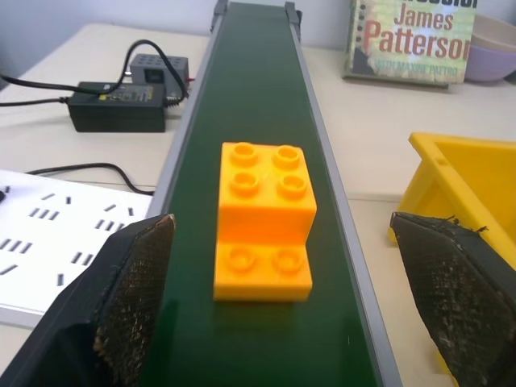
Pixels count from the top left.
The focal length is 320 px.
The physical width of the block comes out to three centimetres.
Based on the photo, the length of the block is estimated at six centimetres.
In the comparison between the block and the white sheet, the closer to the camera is the block.
